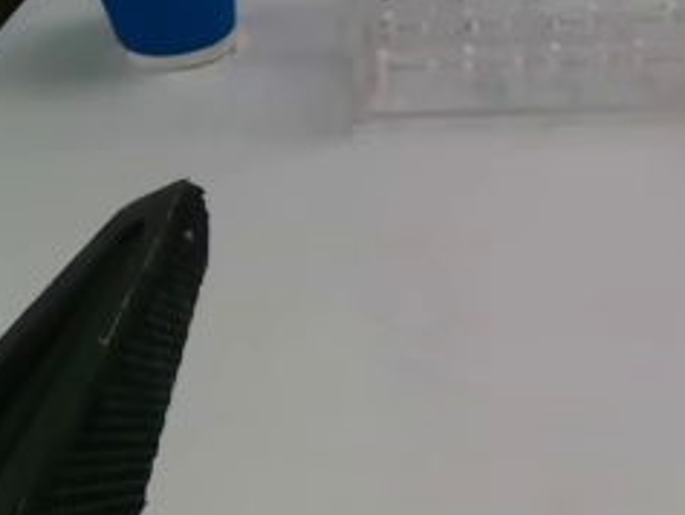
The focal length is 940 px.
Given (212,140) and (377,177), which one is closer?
(377,177)

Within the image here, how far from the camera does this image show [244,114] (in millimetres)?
438

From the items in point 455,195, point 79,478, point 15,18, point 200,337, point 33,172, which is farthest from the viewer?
point 15,18

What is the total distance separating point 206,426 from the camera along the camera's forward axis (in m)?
0.300

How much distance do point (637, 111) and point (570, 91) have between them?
0.032 meters

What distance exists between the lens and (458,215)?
1.193 ft

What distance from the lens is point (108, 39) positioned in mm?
507

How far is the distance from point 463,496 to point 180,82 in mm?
274

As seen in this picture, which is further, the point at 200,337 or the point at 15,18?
the point at 15,18

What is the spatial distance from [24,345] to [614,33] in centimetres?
34.2

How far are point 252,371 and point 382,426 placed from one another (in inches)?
1.99

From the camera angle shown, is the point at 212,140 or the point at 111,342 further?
the point at 212,140

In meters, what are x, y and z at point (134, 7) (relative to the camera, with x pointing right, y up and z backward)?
(-0.094, 0.116, -0.451)

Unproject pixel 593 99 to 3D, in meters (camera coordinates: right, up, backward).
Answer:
(0.112, 0.070, -0.403)

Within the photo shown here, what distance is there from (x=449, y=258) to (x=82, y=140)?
186 millimetres

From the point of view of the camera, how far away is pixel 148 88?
466mm

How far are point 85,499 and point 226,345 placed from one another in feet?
0.780

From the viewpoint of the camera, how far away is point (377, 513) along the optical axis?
266mm

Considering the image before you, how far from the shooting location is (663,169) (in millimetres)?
371

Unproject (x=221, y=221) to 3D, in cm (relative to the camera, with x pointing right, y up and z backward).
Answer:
(-4.6, 1.4, -37.9)

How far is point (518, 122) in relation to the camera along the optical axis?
1.334 ft

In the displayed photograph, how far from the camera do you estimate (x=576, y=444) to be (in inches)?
10.81

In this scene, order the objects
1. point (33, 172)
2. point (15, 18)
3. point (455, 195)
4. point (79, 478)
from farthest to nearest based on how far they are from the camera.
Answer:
point (15, 18), point (33, 172), point (455, 195), point (79, 478)
